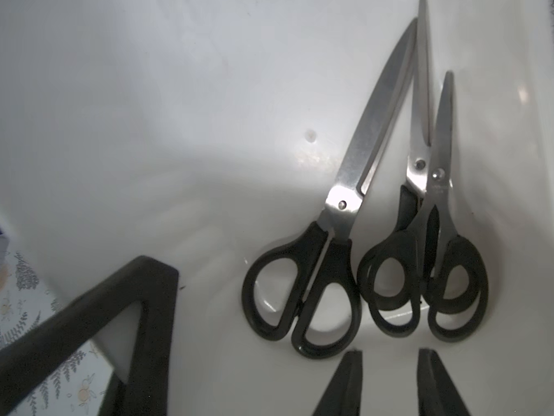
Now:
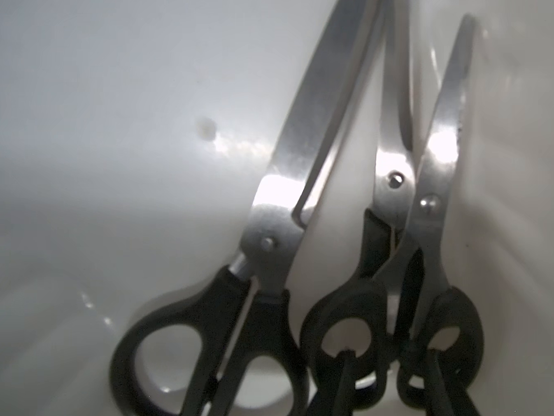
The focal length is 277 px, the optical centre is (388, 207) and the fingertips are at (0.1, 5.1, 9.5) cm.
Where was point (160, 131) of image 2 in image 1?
[283, 136]
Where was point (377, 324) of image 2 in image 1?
[409, 266]
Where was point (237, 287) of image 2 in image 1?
[321, 233]
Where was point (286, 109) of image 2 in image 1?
[356, 124]
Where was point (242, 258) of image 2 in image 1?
[325, 215]
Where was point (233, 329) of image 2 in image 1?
[315, 265]
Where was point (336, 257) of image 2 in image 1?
[383, 218]
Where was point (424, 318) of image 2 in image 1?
[442, 258]
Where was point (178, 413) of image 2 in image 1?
[277, 324]
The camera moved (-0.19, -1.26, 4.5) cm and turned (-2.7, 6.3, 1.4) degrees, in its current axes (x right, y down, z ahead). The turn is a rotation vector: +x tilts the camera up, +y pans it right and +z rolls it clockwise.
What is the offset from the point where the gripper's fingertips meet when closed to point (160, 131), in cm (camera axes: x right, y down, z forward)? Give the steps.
In image 1: (283, 136)
Lens distortion: small
Without the rotation = (283, 136) rotated by (2.7, -6.3, -1.4) degrees = (243, 121)
Shift in x = 243 − 160 = 83 px
Pixels from centre = 243 − 388 = -145 px
Depth = (focal length × move right − pixels from centre × move ahead) ÷ shift = (277 × (-0.19) − (-145) × 4.5) ÷ 83 = (-52.63 − (-652.5)) ÷ 83 = 599.87 ÷ 83 = 7.2 cm
Right of the camera ≈ -6.0 cm
Down from the camera ≈ -1.8 cm
From the fingertips = (right, down, depth) − fingertips = (-6.0, -1.8, 7.2) − (0.1, 5.1, 9.5) = (-6.1, -6.9, -2.3) cm
Between the fingers? no
